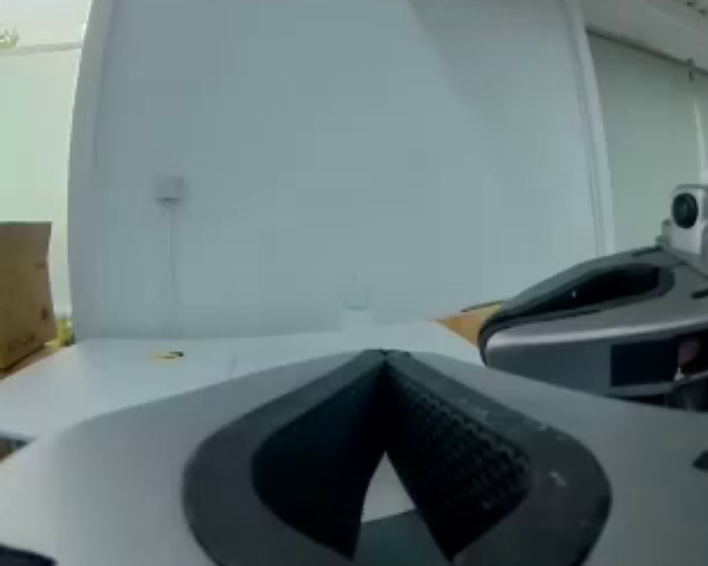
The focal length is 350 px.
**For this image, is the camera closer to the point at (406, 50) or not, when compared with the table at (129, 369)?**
no

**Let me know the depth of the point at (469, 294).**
134.7cm

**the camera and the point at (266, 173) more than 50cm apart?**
yes

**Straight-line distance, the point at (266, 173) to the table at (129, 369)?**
70.7cm

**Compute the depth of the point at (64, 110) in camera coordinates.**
114.7cm

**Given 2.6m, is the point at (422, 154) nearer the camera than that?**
yes

